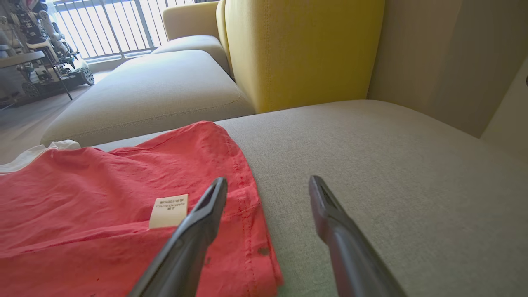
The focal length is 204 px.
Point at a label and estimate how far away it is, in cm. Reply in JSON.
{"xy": [168, 211], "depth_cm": 15.8}
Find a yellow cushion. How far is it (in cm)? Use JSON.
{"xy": [301, 49], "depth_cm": 46.0}
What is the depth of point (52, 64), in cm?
203.1
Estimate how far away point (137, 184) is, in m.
0.199
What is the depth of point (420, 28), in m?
0.385
